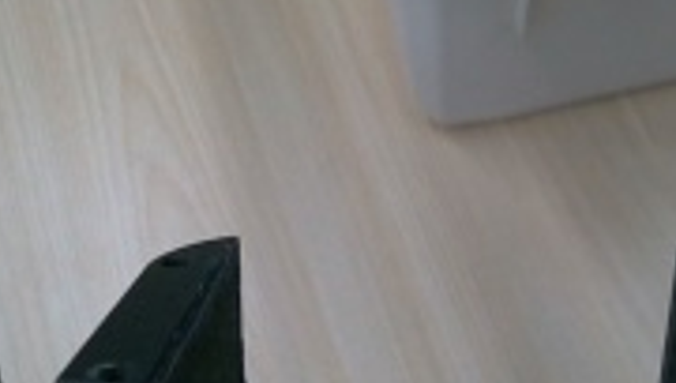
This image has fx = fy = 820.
[INFO] pixel (65, 122) distance from lens: 0.301 m
[INFO] camera-nearest of pixel (632, 332) and pixel (133, 80): pixel (632, 332)
[INFO] distance between pixel (632, 332) and pixel (441, 339): 0.060 m
[INFO] viewer distance to pixel (520, 369): 0.249 m
[INFO] estimated depth of pixel (76, 272): 0.279 m
[INFO] depth at pixel (54, 317): 0.274 m
[INFO] pixel (441, 339) distance from viewpoint: 0.256 m
